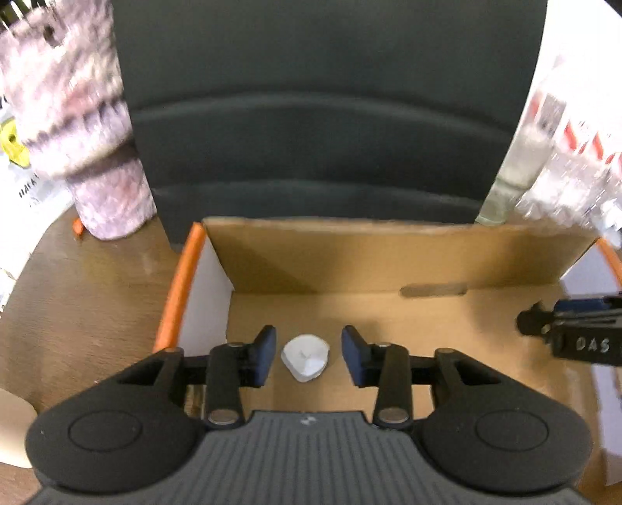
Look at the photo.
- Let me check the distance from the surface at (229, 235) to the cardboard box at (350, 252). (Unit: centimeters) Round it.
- 7 centimeters
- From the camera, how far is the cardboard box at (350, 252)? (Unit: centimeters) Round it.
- 18 centimeters
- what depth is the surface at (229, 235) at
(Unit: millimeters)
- 167 millimeters
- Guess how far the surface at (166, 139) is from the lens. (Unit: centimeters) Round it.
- 16 centimeters
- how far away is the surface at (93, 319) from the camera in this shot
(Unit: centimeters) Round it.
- 19 centimeters
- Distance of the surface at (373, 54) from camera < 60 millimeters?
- No
